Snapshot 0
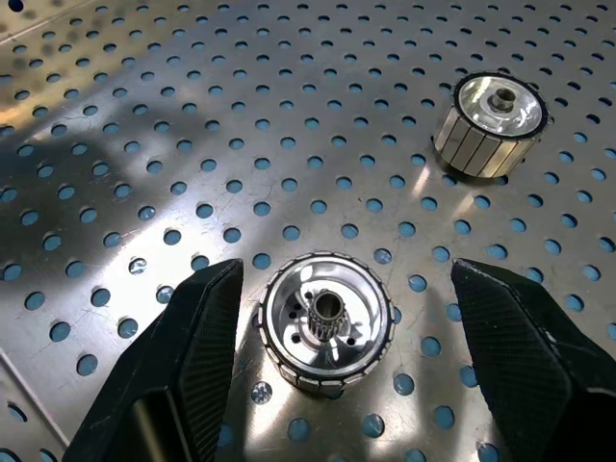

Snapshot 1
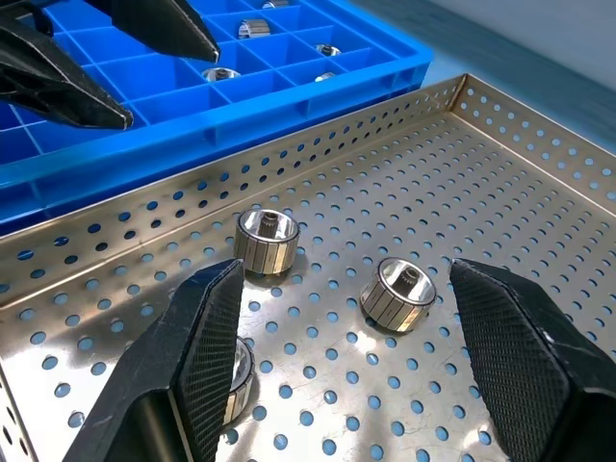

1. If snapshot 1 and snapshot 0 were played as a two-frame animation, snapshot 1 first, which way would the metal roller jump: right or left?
right
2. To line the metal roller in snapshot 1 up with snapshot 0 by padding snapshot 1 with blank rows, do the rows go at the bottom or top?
bottom
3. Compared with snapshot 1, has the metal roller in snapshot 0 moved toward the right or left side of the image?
right
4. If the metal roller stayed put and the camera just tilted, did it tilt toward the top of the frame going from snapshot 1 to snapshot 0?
no
